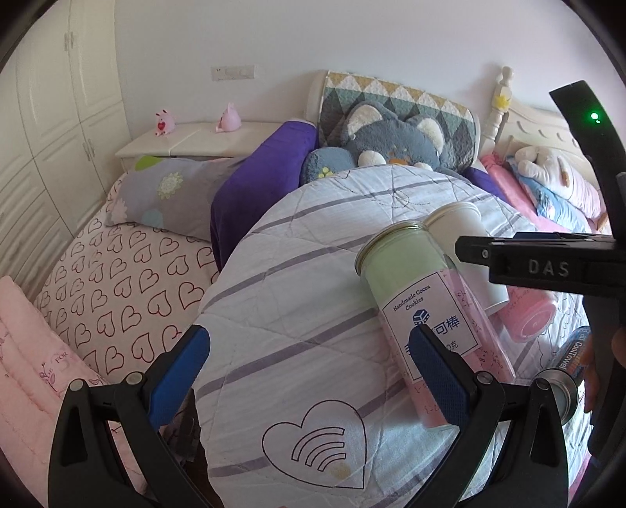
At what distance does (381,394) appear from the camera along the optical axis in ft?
0.45

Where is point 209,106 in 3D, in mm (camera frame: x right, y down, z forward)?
(-545, -839, 1065)

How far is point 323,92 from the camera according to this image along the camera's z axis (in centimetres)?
79.1

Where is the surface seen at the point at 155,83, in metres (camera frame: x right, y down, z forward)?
(-0.932, -1.062, 0.959)

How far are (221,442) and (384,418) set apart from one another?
0.348 ft

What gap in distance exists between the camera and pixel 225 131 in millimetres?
1012

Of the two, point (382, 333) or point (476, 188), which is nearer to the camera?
point (382, 333)

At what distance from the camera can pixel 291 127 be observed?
0.79m

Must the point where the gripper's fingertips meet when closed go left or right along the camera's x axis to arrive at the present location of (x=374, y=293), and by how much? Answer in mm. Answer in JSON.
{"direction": "right", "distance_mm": 44}

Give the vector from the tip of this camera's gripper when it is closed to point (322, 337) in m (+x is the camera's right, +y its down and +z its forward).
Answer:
(0.011, 0.021, 0.033)

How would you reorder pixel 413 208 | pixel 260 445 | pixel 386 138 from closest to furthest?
pixel 260 445, pixel 413 208, pixel 386 138

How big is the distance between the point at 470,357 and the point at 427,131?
0.86 m

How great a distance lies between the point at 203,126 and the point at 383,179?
1.18 metres

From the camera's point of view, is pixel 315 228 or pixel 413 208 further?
pixel 413 208

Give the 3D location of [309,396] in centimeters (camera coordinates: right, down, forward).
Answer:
(0.1, 8.8, 13.5)

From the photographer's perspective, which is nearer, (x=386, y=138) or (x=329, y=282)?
(x=329, y=282)

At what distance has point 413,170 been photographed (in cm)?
34.4

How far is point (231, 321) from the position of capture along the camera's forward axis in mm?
168

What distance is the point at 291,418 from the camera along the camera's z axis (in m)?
0.12

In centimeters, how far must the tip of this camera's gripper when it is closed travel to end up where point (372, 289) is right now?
5.1

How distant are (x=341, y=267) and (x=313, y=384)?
10.2 cm

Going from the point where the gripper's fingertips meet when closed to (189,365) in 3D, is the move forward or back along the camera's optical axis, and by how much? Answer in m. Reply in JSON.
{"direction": "back", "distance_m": 0.047}

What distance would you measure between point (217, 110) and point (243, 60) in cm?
32.6

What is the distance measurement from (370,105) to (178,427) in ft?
3.80

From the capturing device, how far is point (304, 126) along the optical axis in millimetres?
817

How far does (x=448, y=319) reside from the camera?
109 millimetres

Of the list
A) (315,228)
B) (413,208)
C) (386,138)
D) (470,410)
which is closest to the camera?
(470,410)
